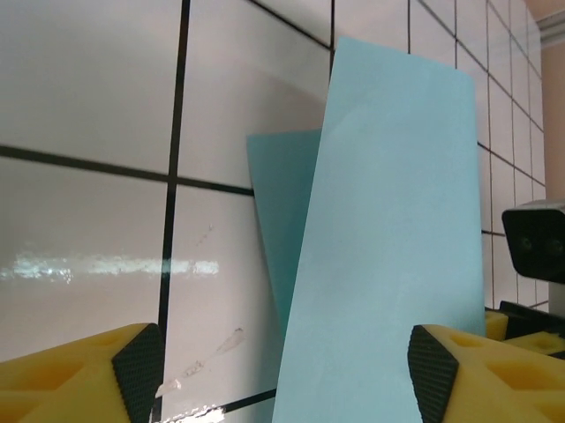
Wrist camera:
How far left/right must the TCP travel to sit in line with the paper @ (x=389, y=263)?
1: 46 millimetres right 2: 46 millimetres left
1
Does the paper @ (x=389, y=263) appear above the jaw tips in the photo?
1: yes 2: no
1
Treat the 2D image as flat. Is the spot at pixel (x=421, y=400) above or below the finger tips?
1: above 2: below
2
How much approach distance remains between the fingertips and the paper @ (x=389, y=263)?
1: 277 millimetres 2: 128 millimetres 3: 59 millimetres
3
